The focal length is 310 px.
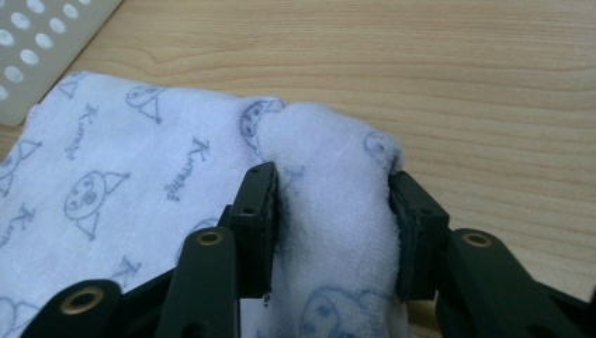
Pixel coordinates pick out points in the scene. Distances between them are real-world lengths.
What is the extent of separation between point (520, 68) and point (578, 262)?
0.249 ft

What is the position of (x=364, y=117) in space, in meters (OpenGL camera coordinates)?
(0.029, 0.022, -0.131)

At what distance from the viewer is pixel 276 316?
74 mm

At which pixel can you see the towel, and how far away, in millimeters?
[331,141], 84 millimeters

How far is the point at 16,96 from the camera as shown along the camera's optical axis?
199 millimetres

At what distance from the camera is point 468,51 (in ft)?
0.43

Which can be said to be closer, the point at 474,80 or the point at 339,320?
the point at 339,320

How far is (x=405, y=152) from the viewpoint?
0.388 ft

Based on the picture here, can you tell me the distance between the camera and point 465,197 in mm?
104

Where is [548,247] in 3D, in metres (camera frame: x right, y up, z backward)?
(0.076, -0.024, -0.091)

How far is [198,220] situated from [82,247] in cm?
5.1

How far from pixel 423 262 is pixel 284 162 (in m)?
0.04

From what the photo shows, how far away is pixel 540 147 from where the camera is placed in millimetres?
105

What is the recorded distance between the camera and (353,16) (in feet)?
0.54

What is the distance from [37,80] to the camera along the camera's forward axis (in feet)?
0.68

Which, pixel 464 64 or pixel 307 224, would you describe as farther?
pixel 464 64

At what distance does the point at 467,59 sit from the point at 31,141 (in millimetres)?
205
